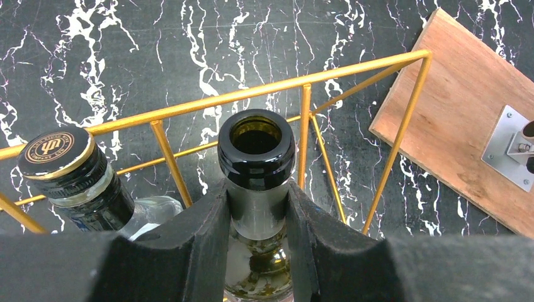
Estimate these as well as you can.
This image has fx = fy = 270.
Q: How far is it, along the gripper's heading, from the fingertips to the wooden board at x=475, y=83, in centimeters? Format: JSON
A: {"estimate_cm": 26.2}
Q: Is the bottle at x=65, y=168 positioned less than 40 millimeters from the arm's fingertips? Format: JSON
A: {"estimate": false}
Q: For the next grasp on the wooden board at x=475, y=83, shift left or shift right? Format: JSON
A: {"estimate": "right"}
